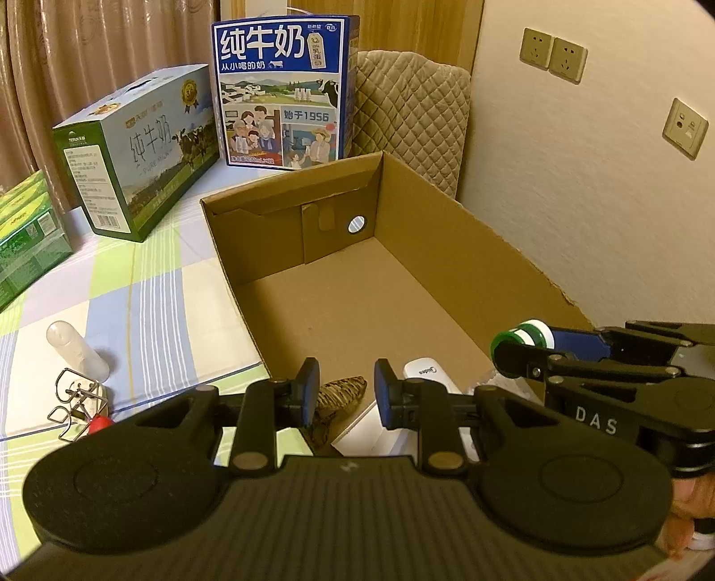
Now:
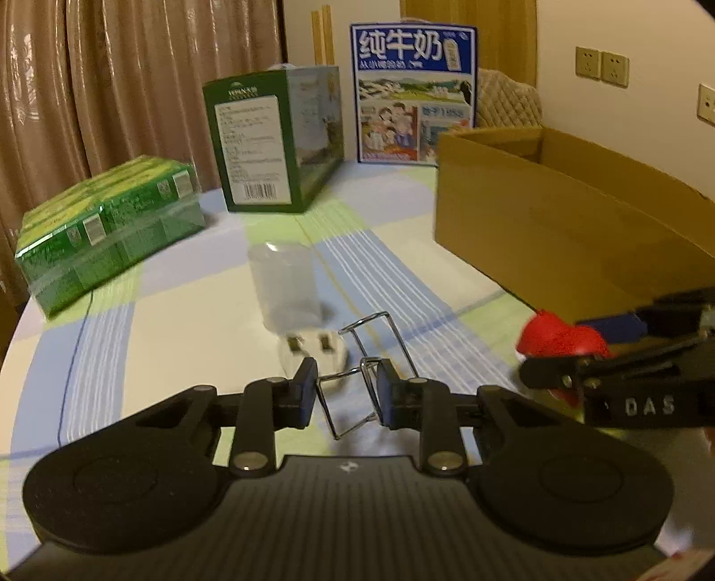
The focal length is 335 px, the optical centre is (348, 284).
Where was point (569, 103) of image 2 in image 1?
[507, 91]
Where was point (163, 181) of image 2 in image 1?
[30, 224]
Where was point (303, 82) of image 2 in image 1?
[130, 119]
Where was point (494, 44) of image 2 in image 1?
[415, 20]
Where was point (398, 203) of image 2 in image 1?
hidden
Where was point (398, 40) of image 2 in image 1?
[258, 38]
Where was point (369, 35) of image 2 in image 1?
[229, 34]
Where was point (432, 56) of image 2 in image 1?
[294, 54]
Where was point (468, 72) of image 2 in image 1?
[335, 70]
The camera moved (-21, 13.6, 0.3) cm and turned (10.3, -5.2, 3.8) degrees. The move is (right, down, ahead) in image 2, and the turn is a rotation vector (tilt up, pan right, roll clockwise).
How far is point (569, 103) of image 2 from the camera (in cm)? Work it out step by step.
Same point in image 1: (507, 91)
Lens distortion: too large to triangulate
Depth ≈ 70.2 cm
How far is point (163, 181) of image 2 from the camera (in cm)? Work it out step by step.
Same point in image 1: (30, 224)
Lens distortion: too large to triangulate
Depth ≈ 36.5 cm
